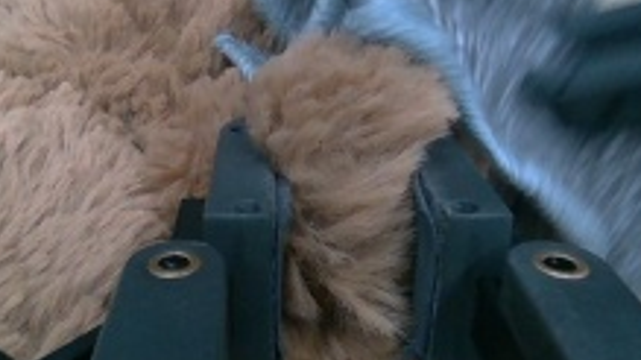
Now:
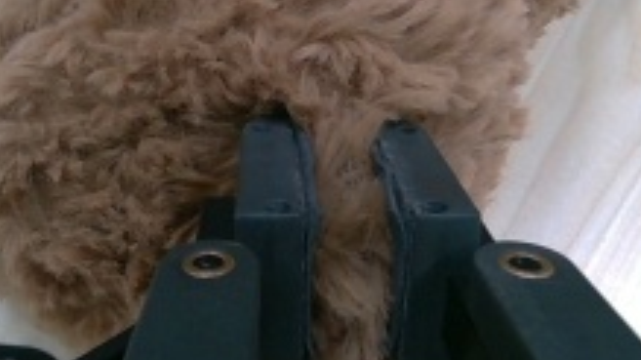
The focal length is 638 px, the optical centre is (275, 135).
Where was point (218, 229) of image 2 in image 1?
on the gripper
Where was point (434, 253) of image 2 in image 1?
on the gripper
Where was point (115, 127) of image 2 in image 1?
out of view
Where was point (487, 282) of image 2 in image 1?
on the gripper
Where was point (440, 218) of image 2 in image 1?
on the gripper
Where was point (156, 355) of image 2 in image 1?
on the gripper
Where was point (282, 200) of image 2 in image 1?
on the gripper
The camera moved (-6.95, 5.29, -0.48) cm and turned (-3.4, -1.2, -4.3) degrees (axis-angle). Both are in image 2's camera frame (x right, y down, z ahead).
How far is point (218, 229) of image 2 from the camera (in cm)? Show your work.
Same point in image 1: it moves with the camera, so can't triangulate
Estimated depth: about 8.8 cm
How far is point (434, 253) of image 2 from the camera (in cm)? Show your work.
Same point in image 1: it moves with the camera, so can't triangulate
Estimated depth: about 7.9 cm
